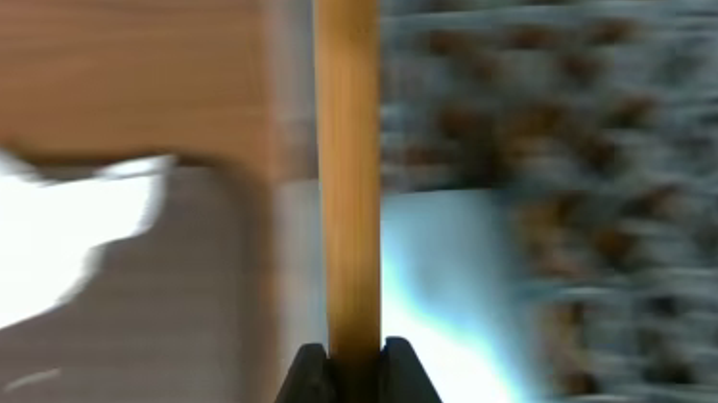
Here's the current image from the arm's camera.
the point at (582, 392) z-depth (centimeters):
33.1
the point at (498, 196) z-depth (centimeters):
35.7
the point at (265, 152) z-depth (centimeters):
38.1
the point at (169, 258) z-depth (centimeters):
36.4
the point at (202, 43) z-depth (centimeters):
40.0
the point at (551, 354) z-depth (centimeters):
33.5
